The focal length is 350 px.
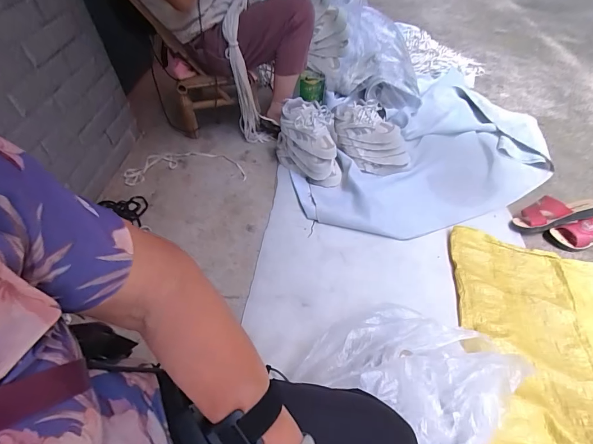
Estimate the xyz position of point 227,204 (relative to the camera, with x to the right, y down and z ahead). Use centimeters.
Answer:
(-22.6, -5.6, 114.7)

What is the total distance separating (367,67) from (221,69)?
662 mm

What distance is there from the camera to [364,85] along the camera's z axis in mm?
1495

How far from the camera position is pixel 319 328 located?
2.771 ft

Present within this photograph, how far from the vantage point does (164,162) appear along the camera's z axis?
4.159 feet

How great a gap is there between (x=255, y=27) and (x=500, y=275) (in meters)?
1.048

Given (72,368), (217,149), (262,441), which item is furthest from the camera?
(217,149)

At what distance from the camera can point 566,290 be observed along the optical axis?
0.915m

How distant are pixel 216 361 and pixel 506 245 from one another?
100.6 centimetres

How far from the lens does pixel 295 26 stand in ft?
3.433

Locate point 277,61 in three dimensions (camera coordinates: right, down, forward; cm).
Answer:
(-6.3, -53.2, 114.7)

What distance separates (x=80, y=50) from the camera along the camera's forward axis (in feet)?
3.375

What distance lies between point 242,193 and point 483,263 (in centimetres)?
77.5

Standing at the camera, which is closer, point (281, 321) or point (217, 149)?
point (281, 321)

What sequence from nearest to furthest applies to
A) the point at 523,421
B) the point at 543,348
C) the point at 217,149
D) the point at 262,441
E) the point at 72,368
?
the point at 72,368 < the point at 262,441 < the point at 523,421 < the point at 543,348 < the point at 217,149

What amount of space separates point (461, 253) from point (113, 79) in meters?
1.237

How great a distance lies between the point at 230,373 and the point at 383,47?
62.90 inches

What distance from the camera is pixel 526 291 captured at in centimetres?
91.0

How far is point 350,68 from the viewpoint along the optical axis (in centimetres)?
154.2

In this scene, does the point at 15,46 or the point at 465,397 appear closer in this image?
the point at 465,397

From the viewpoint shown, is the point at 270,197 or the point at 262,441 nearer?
the point at 262,441

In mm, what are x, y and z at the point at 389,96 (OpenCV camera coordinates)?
(388, -524, 1434)

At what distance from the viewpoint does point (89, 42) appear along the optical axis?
107.5 cm
